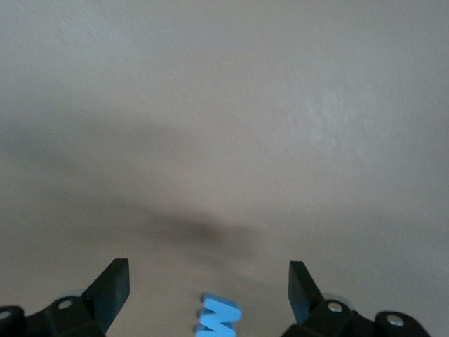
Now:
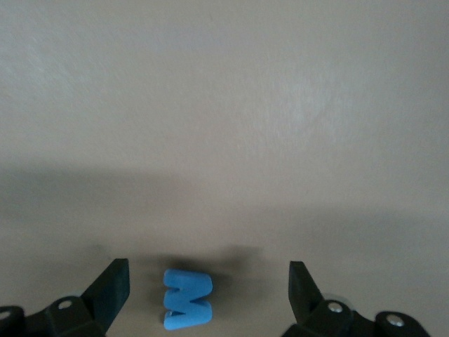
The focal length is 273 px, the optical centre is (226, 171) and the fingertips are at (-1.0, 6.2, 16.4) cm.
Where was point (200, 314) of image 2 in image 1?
[226, 333]
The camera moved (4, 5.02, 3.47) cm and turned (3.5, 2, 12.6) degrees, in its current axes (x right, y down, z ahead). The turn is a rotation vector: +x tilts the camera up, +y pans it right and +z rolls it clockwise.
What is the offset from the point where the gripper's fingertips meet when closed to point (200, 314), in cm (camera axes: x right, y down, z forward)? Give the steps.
In image 1: (226, 333)
Lens distortion: small
Without the rotation = (226, 333) rotated by (-3.5, -2, -12.6) degrees = (255, 353)
Shift in x = 255 - 200 = 55 px
Pixels from centre = 255 - 226 = 29 px
Depth = (focal length * move right - pixels from centre * move ahead) / shift = (273 * 4 - 29 * 3.47) / 55 = (1092 - 100.63) / 55 = 991.37 / 55 = 18.0 cm
Right of the camera = (x - centre x) * depth / focal length = (200 - 226) * 18.0 / 273 = -1.7 cm
Down from the camera = (y - centre y) * depth / focal length = (314 - 171) * 18.0 / 273 = 9.4 cm
From the fingertips = (right, down, depth) - fingertips = (-1.7, 9.4, 18.0) - (-1.0, 6.2, 16.4) = (-0.7, 3.2, 1.6) cm
Between the fingers? no
